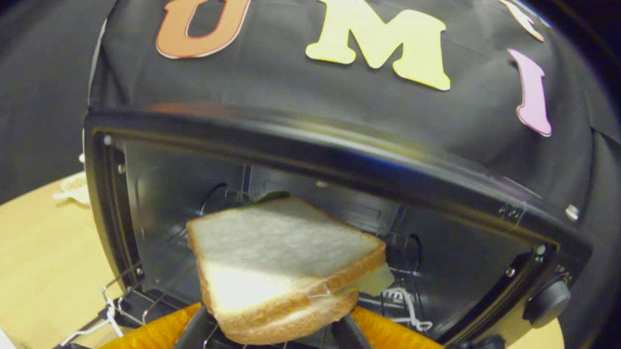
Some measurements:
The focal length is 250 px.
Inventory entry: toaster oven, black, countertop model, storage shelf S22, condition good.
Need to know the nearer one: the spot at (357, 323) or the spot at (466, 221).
The spot at (466, 221)
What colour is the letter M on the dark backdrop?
The letter M is pale yellow.
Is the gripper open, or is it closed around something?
The gripper is closed around a sandwich.
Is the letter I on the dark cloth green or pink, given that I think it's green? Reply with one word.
Pink
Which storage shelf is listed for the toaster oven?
Shelf S22
